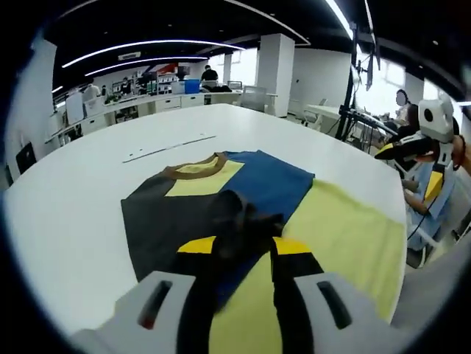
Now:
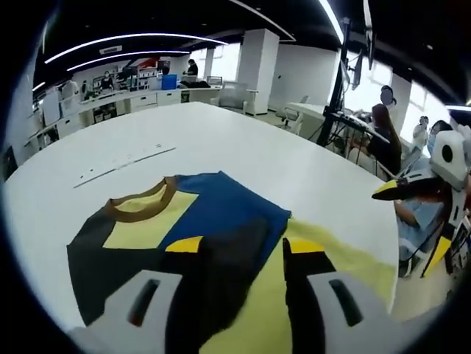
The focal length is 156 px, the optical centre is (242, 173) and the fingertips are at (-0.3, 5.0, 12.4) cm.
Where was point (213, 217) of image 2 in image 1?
[257, 176]
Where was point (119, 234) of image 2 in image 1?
[180, 187]
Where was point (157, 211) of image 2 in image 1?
[213, 172]
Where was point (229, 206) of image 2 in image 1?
[268, 170]
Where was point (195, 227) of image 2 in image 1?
[243, 183]
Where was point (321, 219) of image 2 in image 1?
[338, 183]
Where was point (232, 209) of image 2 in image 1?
[271, 172]
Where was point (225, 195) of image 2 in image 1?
[265, 164]
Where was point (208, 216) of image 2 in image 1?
[253, 176]
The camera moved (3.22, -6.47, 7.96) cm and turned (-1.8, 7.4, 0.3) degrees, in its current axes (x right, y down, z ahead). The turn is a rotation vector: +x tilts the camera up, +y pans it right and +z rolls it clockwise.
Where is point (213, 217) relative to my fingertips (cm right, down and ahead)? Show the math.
In image 1: (257, 176)
Lens distortion: small
Without the rotation = (257, 176) rotated by (1.8, -7.4, -0.3) degrees = (237, 171)
Parallax in y = 171 − 217 = -46 px
Pixels from centre = 171 − 173 = -2 px
Depth = (focal length × move down − pixels from centre × move ahead) ÷ parallax = (156 × (-6.47) − (-2) × 7.96) ÷ (-46) = (-1009.32 − (-15.92)) ÷ (-46) = -993.4 ÷ (-46) = 21.6 cm
Right of the camera ≈ -4.3 cm
Down from the camera ≈ 6.3 cm
From the fingertips = (right, down, depth) − fingertips = (-4.3, 6.3, 21.6) − (-0.3, 5.0, 12.4) = (-4.0, 1.3, 9.2) cm
Would the fingertips close on that exact spot? no
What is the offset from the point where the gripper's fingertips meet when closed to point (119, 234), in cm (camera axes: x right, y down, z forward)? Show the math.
In image 1: (180, 187)
Lens distortion: too large to triangulate
Estimated depth ≈ 14.7 cm
Right of the camera ≈ -16.4 cm
Down from the camera ≈ 8.1 cm
From the fingertips = (right, down, depth) − fingertips = (-16.4, 8.1, 14.7) − (-0.3, 5.0, 12.4) = (-16.1, 3.1, 2.3) cm
Would the fingertips close on that exact spot? no
